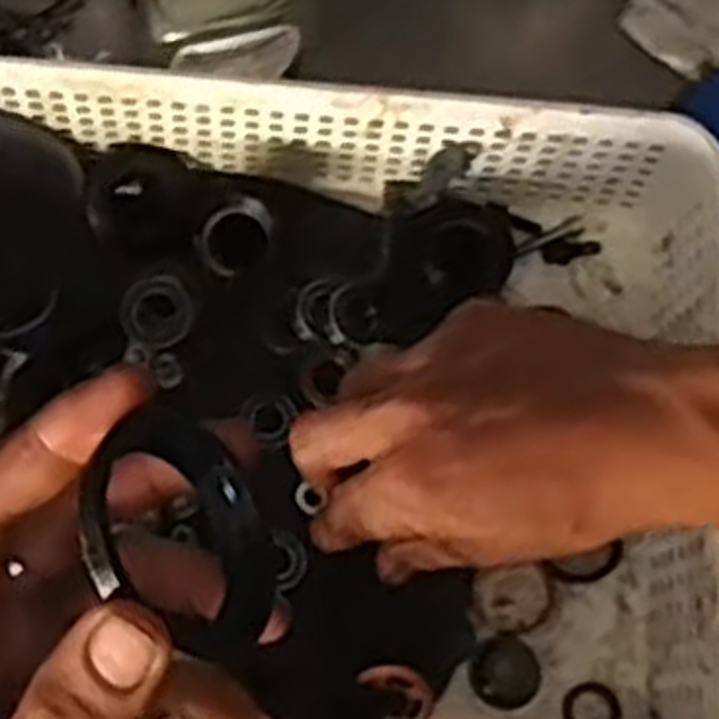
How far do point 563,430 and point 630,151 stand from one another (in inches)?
5.63

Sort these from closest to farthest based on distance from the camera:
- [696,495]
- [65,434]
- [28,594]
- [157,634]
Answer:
1. [157,634]
2. [65,434]
3. [28,594]
4. [696,495]

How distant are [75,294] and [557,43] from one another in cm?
27.7

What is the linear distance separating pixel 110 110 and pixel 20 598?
0.808 ft

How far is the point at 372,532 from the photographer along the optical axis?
0.472 m

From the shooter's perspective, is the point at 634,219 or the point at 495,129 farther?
the point at 634,219

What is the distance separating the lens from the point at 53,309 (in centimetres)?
53.4

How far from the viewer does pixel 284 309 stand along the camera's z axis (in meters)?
0.559

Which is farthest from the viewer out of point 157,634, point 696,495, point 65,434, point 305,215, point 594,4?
point 594,4

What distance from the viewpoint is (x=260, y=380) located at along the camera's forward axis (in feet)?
1.824

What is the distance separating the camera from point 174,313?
1.783ft

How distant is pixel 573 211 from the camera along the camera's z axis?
577 millimetres

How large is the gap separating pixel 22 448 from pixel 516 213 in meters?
0.323

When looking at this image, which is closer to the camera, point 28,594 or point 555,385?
point 28,594

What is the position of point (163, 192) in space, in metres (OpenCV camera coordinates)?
(-0.083, -0.070, 0.550)

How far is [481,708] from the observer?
20.58 inches

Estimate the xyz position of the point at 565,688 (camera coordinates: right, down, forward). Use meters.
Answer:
(0.077, 0.125, 0.531)

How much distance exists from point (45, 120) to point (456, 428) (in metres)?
0.216

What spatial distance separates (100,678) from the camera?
274 millimetres

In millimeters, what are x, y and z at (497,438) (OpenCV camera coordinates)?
(44, 26, 445)

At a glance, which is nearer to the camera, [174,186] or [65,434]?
[65,434]

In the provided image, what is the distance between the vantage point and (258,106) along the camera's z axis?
0.514 metres

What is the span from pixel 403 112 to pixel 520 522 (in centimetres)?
16.6
